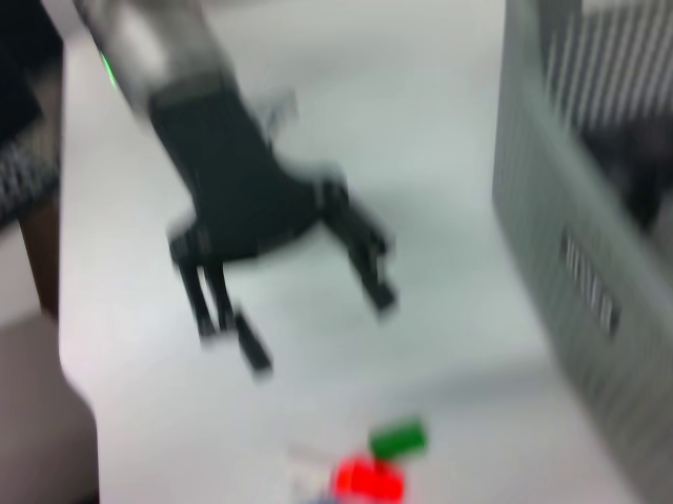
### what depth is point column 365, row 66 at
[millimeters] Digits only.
596

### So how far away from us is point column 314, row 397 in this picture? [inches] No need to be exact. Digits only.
16

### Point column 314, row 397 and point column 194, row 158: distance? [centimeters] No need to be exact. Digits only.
17

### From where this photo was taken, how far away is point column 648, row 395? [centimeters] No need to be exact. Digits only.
28

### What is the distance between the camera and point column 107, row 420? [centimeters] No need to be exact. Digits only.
41

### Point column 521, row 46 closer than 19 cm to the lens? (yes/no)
no

